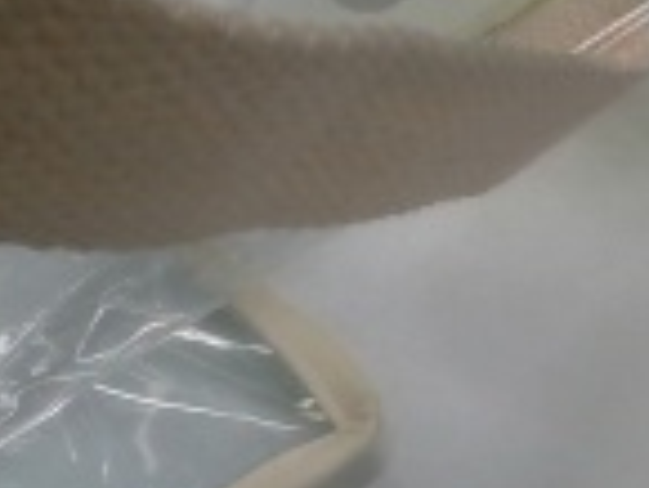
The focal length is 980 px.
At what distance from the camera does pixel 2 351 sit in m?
0.196

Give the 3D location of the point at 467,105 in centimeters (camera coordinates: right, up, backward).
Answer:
(1.3, 1.3, -9.1)

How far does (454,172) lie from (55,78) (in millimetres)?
56

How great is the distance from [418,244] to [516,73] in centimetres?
16.3

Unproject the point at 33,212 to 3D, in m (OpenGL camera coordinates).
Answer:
(-0.020, 0.002, -0.065)

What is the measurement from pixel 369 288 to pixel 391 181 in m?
0.145

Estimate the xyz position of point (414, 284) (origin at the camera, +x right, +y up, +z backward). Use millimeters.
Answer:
(22, -10, -242)

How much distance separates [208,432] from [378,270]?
7.0 cm

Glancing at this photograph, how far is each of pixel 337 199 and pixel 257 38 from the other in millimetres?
33

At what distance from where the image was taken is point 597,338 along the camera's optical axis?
240 mm

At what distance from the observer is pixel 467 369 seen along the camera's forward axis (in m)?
0.223

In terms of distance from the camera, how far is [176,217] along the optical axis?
0.244 feet

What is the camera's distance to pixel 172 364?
7.93 inches

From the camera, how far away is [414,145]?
90 mm

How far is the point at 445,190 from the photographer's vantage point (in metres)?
0.107

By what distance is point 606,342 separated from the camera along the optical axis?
0.239 metres

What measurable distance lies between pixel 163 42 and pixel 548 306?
20.1 centimetres

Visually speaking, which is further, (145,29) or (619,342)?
(619,342)

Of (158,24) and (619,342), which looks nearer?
(158,24)

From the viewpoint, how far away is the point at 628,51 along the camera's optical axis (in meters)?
0.139
